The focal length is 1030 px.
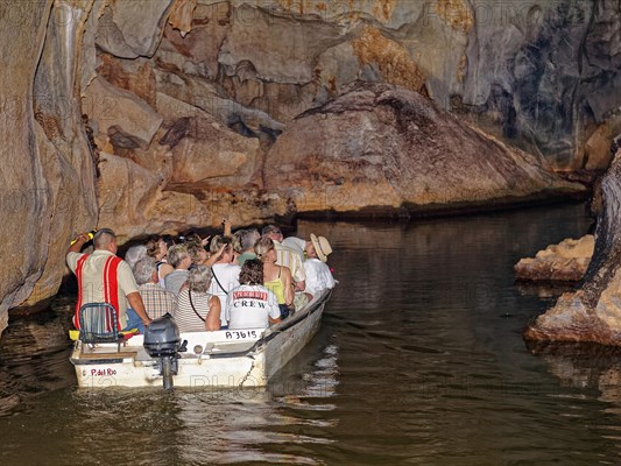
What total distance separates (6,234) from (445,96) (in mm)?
26582

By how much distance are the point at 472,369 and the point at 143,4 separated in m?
15.2

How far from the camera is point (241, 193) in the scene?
30269mm

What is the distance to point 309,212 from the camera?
3225cm

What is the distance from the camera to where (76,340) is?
11000 millimetres

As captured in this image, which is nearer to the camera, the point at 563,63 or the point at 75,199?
the point at 75,199

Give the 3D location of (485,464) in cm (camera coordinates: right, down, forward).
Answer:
(148, 196, 870)

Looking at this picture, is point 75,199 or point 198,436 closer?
point 198,436

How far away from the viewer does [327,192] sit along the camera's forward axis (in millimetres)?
32692

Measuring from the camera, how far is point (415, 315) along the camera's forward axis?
50.9 feet

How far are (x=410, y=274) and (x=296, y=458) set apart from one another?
11168 millimetres

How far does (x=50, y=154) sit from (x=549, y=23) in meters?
25.4

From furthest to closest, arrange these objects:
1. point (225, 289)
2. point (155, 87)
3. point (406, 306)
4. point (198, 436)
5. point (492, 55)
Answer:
1. point (492, 55)
2. point (155, 87)
3. point (406, 306)
4. point (225, 289)
5. point (198, 436)

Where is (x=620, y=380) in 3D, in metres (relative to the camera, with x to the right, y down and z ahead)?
(3.45, 1.64, 11.44)

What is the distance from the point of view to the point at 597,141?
39632mm

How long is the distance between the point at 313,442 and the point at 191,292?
7.96 feet

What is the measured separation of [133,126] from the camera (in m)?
26.5

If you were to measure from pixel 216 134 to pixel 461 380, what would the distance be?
2016 centimetres

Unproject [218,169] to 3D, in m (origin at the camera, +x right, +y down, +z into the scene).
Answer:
(-2.78, -1.92, 30.94)

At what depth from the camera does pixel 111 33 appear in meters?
25.0

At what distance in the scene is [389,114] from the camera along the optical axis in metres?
34.2

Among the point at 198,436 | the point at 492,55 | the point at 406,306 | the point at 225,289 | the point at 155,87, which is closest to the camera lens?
the point at 198,436

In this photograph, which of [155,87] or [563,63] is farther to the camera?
[563,63]
